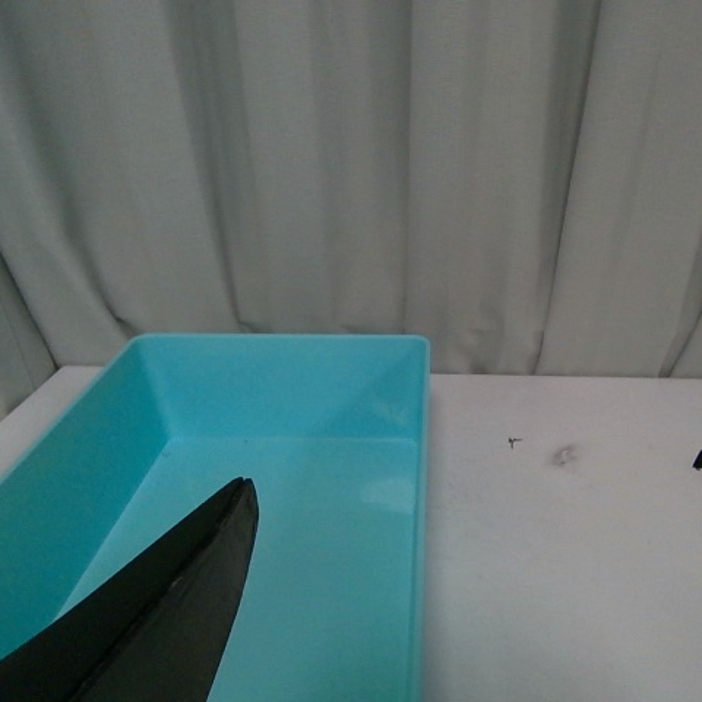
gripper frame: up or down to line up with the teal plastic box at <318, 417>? Down.
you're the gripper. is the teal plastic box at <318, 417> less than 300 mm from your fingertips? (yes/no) No.
